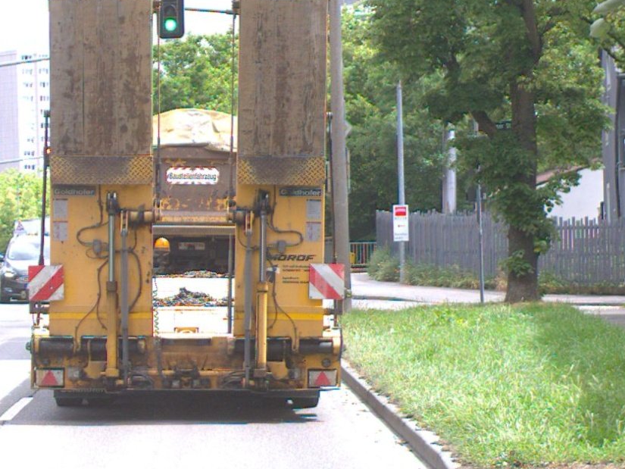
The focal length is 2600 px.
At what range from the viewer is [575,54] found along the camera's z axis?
1720 inches

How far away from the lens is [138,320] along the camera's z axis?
20.6 m

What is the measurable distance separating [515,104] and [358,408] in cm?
2352

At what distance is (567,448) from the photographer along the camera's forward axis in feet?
52.1

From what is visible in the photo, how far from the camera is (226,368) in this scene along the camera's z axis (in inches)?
815

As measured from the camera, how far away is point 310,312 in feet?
67.6

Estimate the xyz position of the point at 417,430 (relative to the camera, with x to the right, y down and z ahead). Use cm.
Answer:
(81, 151, 2008)

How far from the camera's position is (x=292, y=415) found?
22.0 m

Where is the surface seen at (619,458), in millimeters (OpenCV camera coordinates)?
(1849, 1340, 15693)

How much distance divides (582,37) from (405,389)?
21551 millimetres

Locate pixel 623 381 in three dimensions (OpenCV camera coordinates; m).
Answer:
(2.40, 1.13, 20.16)

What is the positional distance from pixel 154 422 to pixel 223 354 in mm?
806

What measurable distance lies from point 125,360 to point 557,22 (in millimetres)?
25290

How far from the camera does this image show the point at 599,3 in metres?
44.2

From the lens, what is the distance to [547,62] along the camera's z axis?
45.0m

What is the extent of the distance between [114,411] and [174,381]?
6.38 feet

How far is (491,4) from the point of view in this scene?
4323cm

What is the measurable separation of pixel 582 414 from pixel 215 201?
1443 centimetres
